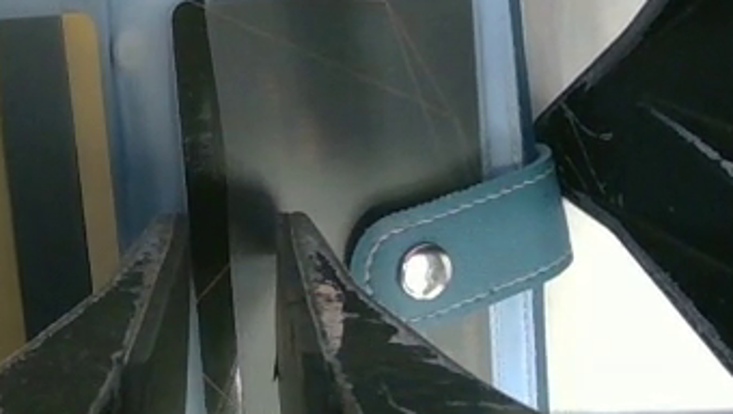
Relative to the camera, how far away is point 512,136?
17.3 cm

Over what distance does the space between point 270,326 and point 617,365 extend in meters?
0.087

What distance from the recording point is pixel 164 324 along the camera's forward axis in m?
0.110

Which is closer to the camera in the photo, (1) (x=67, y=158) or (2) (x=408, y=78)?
(1) (x=67, y=158)

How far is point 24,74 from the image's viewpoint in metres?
0.130

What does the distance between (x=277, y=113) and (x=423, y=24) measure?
0.031 metres

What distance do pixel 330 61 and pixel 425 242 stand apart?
35mm

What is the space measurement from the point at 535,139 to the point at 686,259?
0.040 meters

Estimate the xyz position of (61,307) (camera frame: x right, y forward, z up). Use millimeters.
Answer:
(-46, 137, -15)

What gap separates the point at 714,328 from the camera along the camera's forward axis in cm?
13.6

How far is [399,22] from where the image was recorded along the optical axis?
16.0 cm

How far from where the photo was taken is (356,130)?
159 mm

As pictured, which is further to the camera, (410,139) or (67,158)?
(410,139)

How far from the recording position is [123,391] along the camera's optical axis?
0.081m

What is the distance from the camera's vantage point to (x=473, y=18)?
0.547ft

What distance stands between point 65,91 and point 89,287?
3.0 centimetres

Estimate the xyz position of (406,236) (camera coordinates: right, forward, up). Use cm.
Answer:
(0.6, 16.0, -0.5)

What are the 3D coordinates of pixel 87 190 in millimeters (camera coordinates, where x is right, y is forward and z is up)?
(-42, 137, 2)

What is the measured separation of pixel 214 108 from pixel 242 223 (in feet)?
0.063

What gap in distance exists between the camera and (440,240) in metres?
0.164
